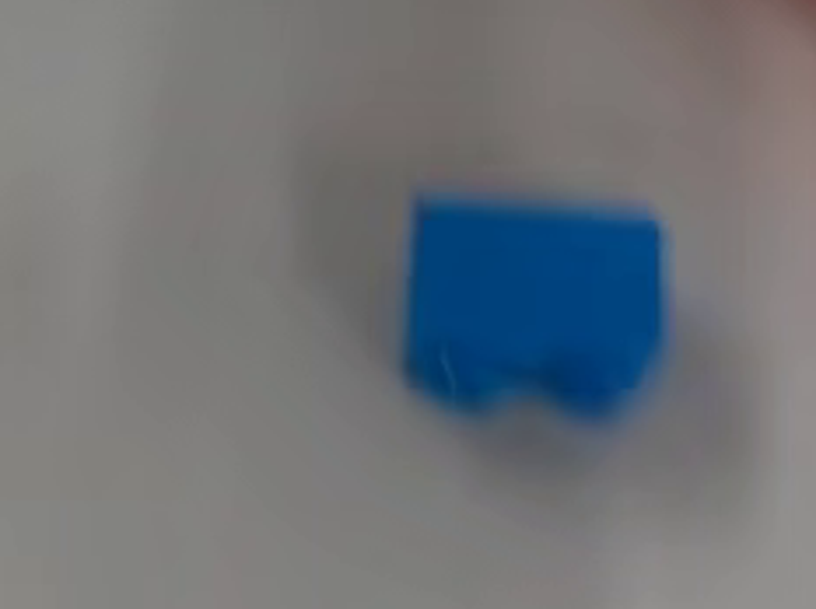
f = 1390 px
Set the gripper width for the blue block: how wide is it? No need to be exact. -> The real width of the blue block is roughly 3 cm.
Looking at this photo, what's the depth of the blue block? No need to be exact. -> Measured from the camera, the blue block is 17 cm away.
